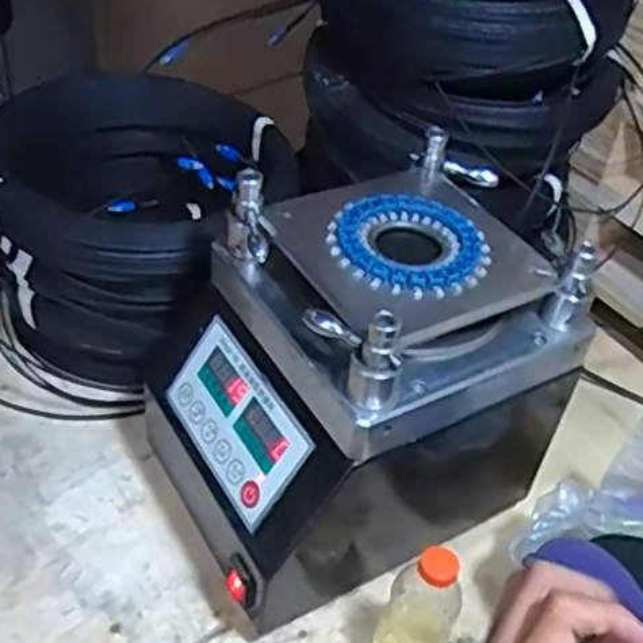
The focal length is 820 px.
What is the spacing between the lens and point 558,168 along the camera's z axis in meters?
0.964

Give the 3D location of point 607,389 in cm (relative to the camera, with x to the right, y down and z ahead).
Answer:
(30.6, 7.2, 87.7)

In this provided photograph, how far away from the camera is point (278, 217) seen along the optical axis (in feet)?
2.028

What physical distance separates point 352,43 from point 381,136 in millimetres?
109

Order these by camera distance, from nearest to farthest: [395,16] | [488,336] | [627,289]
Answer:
[488,336]
[395,16]
[627,289]

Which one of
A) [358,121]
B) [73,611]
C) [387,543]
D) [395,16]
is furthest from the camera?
[358,121]

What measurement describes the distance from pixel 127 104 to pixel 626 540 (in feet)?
2.187

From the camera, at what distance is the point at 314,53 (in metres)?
0.919

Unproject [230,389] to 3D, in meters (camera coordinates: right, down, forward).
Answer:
(-0.070, 0.053, 0.637)

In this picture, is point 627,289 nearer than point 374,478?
No

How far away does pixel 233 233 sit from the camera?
628 millimetres

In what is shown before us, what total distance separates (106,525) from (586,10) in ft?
2.180

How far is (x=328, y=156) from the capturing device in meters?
0.980

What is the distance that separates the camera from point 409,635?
0.609 meters

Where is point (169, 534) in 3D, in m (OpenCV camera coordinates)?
(-0.134, 0.187, 0.722)

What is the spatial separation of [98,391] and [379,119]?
0.426 m

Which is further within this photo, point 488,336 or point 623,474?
point 623,474

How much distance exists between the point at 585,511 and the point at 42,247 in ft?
1.728

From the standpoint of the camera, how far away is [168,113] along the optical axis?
0.917 meters

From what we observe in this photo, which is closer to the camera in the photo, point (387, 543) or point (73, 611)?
point (73, 611)

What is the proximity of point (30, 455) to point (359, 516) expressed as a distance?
31.2 centimetres

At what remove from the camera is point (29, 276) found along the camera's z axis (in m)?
0.772

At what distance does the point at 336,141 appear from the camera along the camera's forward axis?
0.962 meters
